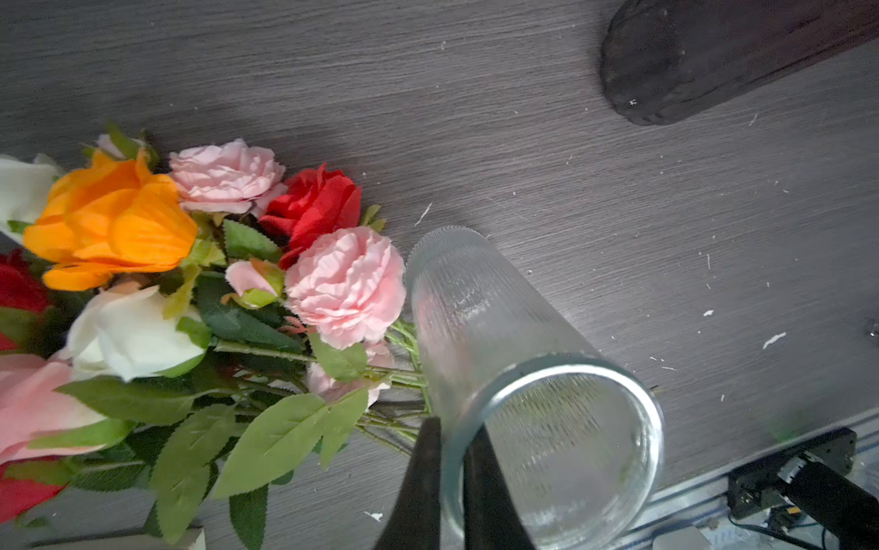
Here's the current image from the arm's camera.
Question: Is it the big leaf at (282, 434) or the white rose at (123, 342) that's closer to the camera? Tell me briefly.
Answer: Going with the white rose.

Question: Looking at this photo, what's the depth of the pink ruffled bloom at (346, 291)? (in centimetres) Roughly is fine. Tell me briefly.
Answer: I'd say 19 cm.

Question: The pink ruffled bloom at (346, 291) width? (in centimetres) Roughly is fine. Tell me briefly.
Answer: Around 7 cm, I'd say.

